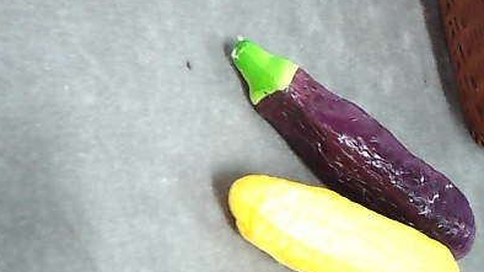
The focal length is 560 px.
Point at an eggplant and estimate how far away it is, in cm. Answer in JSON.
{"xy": [353, 154], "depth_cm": 26.7}
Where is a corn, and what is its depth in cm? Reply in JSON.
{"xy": [326, 236], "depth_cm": 23.8}
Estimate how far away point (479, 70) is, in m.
0.352
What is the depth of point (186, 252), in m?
0.231
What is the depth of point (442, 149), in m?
0.361
